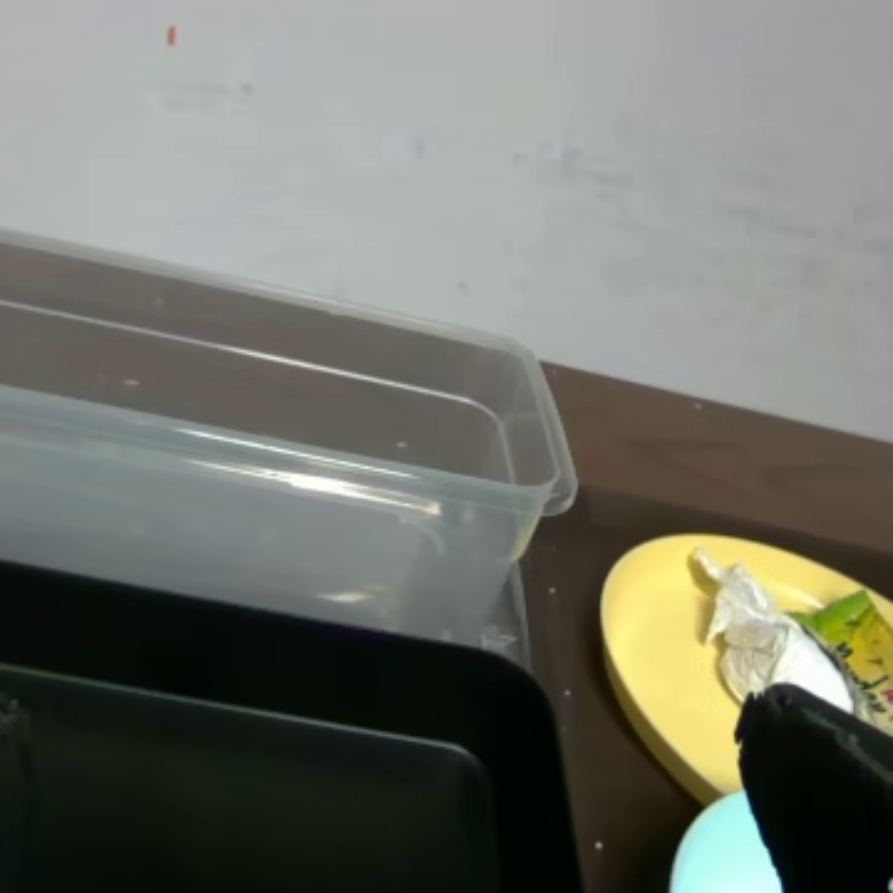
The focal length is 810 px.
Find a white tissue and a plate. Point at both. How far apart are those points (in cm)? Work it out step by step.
White tissue: at (777, 656), depth ≈ 32.7 cm
Plate: at (678, 703), depth ≈ 33.2 cm
Offset in the image plane ≈ 4.4 cm
Depth offset = 33.2 − 32.7 = 0.5 cm
Total distance = √(offset in the image plane² + depth offset²) = √(4.4² + 0.5²) = 4.4 cm
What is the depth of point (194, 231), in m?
0.56
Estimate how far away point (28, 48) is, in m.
0.51
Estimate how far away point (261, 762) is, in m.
0.27
